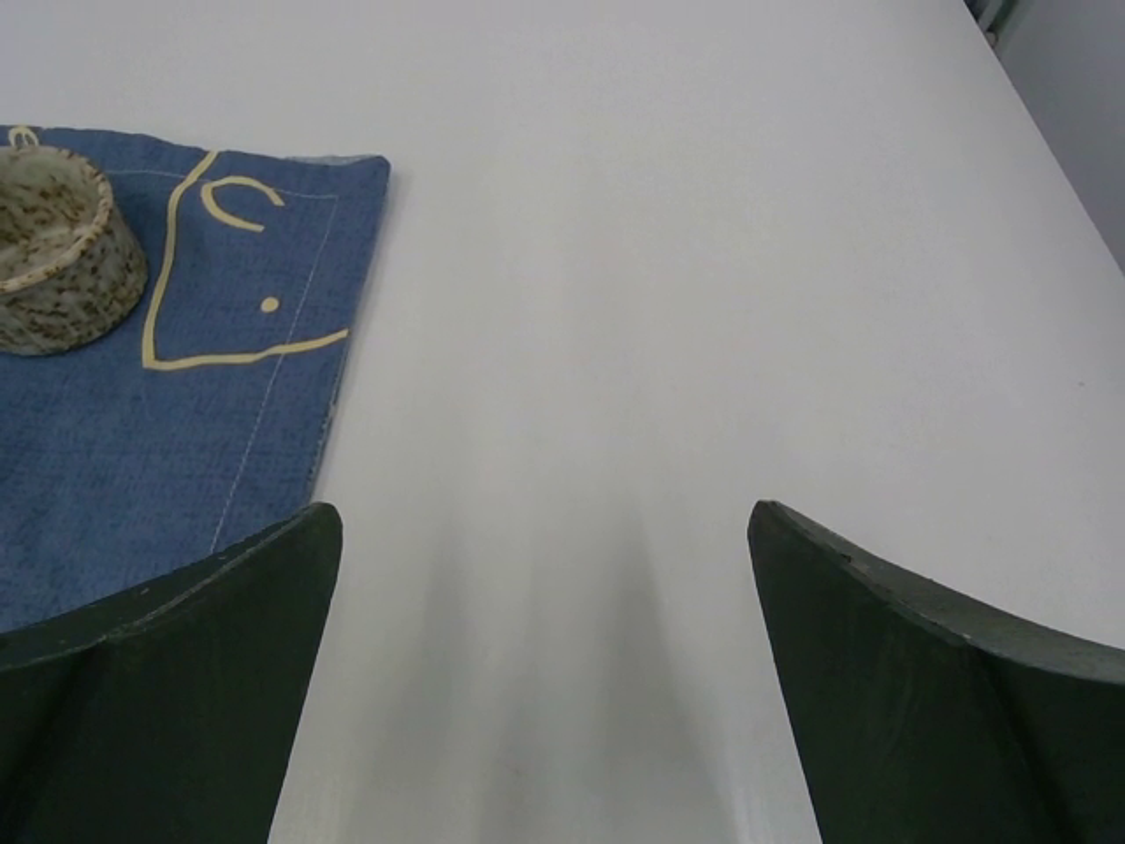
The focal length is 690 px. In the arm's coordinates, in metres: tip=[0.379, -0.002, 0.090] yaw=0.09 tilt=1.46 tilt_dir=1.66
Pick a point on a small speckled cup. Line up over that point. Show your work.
Small speckled cup: pixel (72, 259)
Where the gripper would land: (541, 624)
Gap right in the image ≈ -0.157 m
Gap up in the image ≈ 0.105 m
Image right, in the arm's axes = (cos(yaw), sin(yaw)) = (cos(0.09), sin(0.09)) = (0.996, 0.090)
Image up, in the arm's axes = (-sin(yaw), cos(yaw)) = (-0.090, 0.996)
Move = gap right · image right + gap up · image up = -0.157 · (0.996, 0.090) + 0.105 · (-0.090, 0.996) = (-0.166, 0.090) m
Target = tip + move = (0.379, -0.002) + (-0.166, 0.090) = (0.213, 0.088) m
Distance to move = √((-0.166)² + 0.090²) = 0.189 m
Already lined up (within 0.02 m)? 0.189 ≥ 0.02, so no
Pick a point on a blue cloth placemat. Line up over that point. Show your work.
Blue cloth placemat: pixel (159, 440)
Where the gripper would land: (541, 624)
Gap right in the image ≈ -0.130 m
Gap up in the image ≈ 0.058 m
Image right, in the arm's axes = (cos(yaw), sin(yaw)) = (cos(0.09), sin(0.09)) = (0.996, 0.090)
Image up, in the arm's axes = (-sin(yaw), cos(yaw)) = (-0.090, 0.996)
Move = gap right · image right + gap up · image up = -0.130 · (0.996, 0.090) + 0.058 · (-0.090, 0.996) = (-0.135, 0.046) m
Target = tip + move = (0.379, -0.002) + (-0.135, 0.046) = (0.244, 0.044) m
Distance to move = √((-0.135)² + 0.046²) = 0.143 m
Already lined up (within 0.02 m)? 0.143 ≥ 0.02, so no
